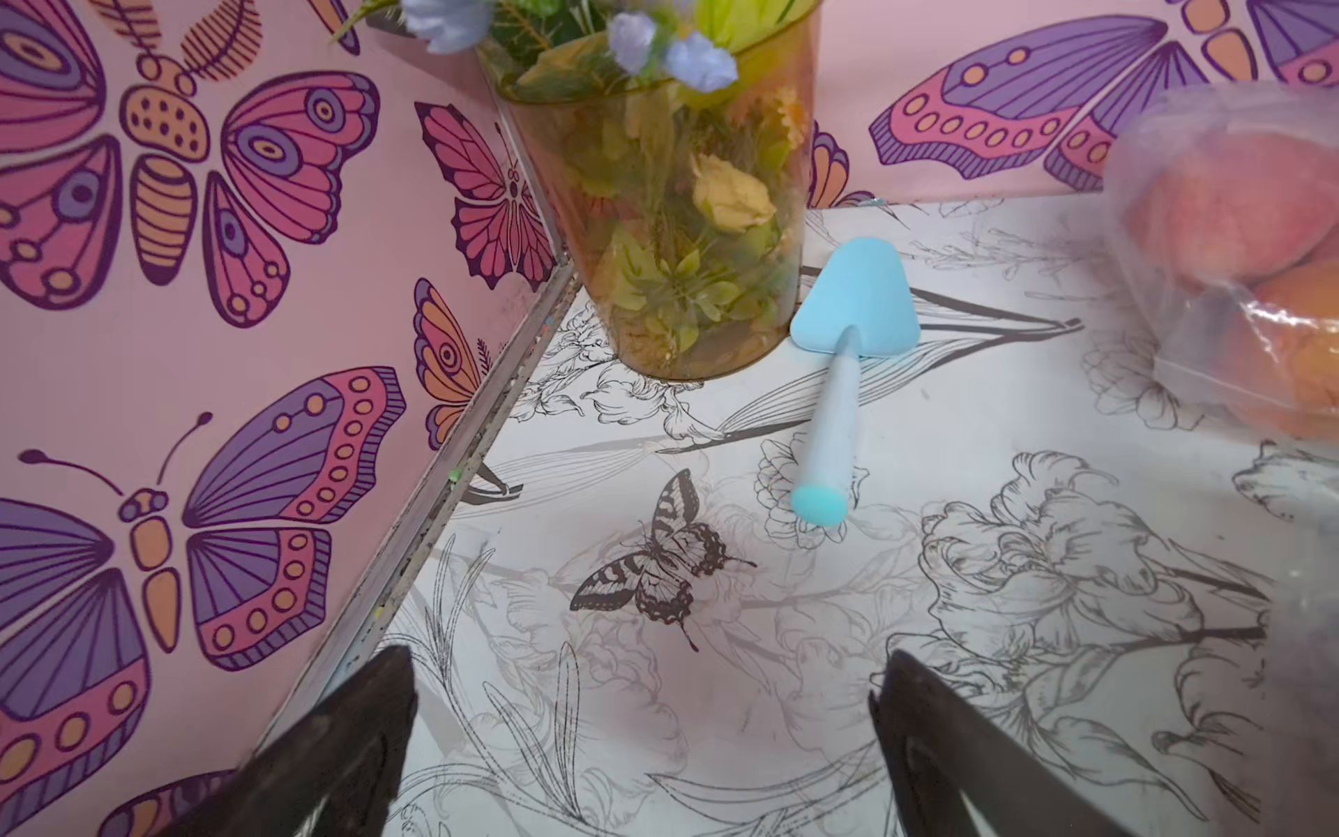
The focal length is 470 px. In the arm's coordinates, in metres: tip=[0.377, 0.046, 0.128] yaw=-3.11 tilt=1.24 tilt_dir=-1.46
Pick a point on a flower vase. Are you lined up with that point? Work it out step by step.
Flower vase: pixel (674, 216)
Spot straight below the gripper: (714, 774)
Gap right in the image ≈ 0.012 m (measured parallel to the ground, though from here the point appears left of the landing spot)
Gap up in the image ≈ 0.199 m
Image right, in the arm's axes = (cos(yaw), sin(yaw)) = (cos(-3.11), sin(-3.11)) = (-1.000, -0.032)
Image up, in the arm's axes = (-sin(yaw), cos(yaw)) = (0.032, -1.000)
Move = gap right × image right + gap up × image up = 0.012 × (-1.000, -0.032) + 0.199 × (0.032, -1.000) = (-0.006, -0.199) m
Target = tip + move = (0.377, 0.046) + (-0.006, -0.199) = (0.371, -0.153) m
Length of the move = √((-0.006)² + (-0.199)²) = 0.199 m
Lined up (within 0.02 m)? 0.199 ≥ 0.02, so no
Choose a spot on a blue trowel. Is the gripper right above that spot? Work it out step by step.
Blue trowel: pixel (847, 341)
Spot straight below the gripper: (714, 774)
Gap right in the image ≈ 0.100 m
Gap up in the image ≈ 0.188 m
Image right, in the arm's axes = (cos(yaw), sin(yaw)) = (cos(-3.11), sin(-3.11)) = (-1.000, -0.032)
Image up, in the arm's axes = (-sin(yaw), cos(yaw)) = (0.032, -1.000)
Move = gap right × image right + gap up × image up = 0.100 × (-1.000, -0.032) + 0.188 × (0.032, -1.000) = (-0.094, -0.191) m
Target = tip + move = (0.377, 0.046) + (-0.094, -0.191) = (0.283, -0.145) m
Length of the move = √((-0.094)² + (-0.191)²) = 0.213 m
Lined up (within 0.02 m)? 0.213 ≥ 0.02, so no
